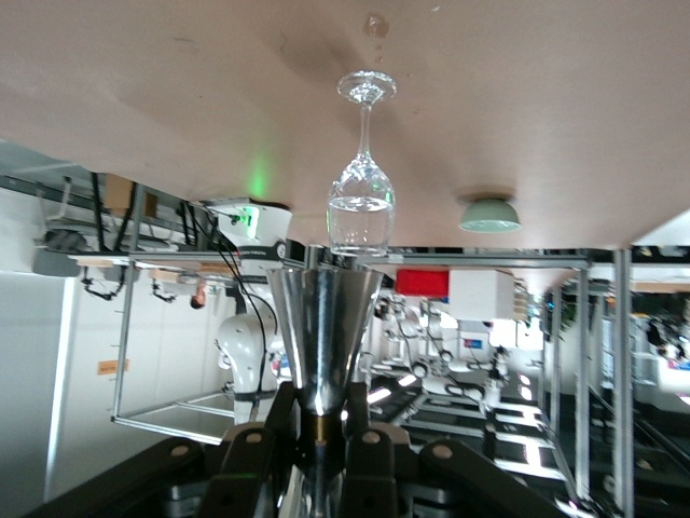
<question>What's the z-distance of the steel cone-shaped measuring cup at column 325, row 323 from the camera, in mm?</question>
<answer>~128 mm</answer>
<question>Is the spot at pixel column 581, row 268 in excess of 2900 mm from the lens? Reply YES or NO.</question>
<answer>NO</answer>
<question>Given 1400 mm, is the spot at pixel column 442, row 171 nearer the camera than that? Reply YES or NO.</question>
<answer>YES</answer>
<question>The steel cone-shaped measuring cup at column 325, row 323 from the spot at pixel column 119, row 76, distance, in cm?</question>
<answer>~50.9 cm</answer>
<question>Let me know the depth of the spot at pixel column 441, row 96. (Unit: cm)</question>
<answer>~50.0 cm</answer>
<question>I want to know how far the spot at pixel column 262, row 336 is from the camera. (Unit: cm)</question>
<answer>~101.7 cm</answer>
